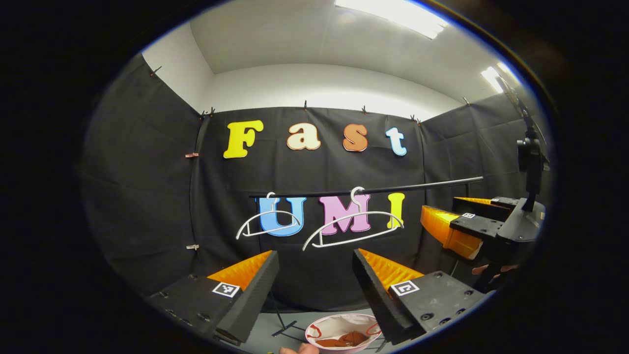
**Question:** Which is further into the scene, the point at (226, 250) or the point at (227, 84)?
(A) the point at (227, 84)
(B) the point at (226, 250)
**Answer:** A

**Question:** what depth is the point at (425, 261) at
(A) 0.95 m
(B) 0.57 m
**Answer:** A

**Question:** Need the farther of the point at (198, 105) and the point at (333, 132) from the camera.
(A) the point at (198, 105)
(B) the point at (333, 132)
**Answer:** A

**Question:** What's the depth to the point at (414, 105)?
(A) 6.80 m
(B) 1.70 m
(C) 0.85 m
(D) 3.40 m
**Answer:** B

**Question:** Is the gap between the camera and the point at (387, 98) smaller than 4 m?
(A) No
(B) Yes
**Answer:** B

